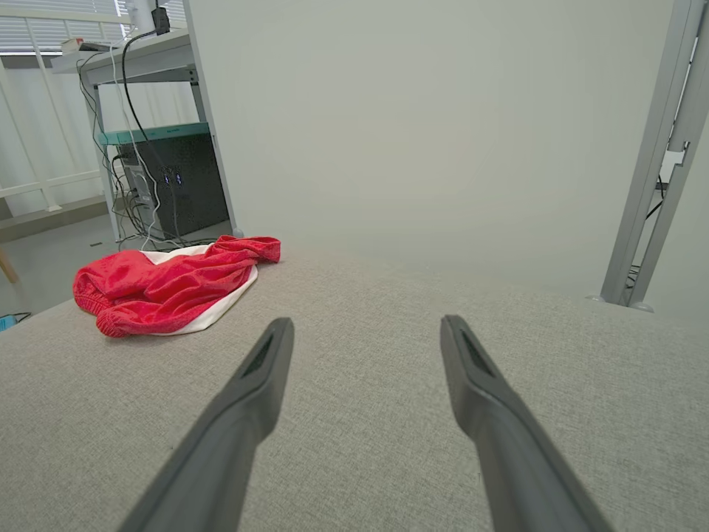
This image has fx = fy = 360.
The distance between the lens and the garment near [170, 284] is 0.382 m.
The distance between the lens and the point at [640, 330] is 0.323 m.
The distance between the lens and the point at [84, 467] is 0.232 m.
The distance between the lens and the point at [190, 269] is 0.409 m.
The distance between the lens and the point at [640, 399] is 0.240 m.
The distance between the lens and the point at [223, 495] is 0.058 m.
